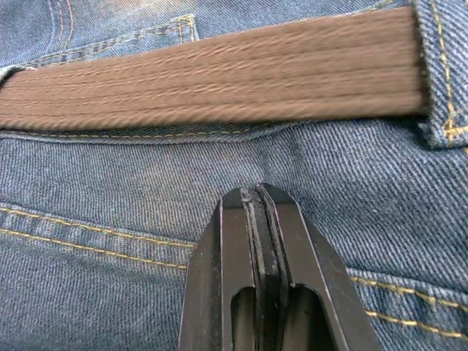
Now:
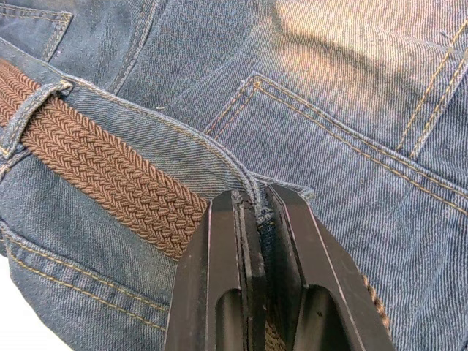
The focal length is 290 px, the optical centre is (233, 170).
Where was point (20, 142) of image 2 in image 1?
out of view
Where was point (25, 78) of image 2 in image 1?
out of view
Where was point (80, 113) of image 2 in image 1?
out of view
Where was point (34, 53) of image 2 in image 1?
out of view
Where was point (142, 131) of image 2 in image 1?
out of view
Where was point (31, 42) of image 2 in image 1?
out of view
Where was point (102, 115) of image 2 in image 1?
out of view
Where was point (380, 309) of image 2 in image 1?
on the gripper
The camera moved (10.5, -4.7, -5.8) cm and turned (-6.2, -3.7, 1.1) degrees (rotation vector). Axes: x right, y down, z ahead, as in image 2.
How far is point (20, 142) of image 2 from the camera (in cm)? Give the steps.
Match in image 1: out of view, so can't triangulate
Estimated depth ≈ 12.3 cm
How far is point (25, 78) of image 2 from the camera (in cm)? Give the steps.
Match in image 1: out of view, so can't triangulate
Estimated depth ≈ 14.0 cm
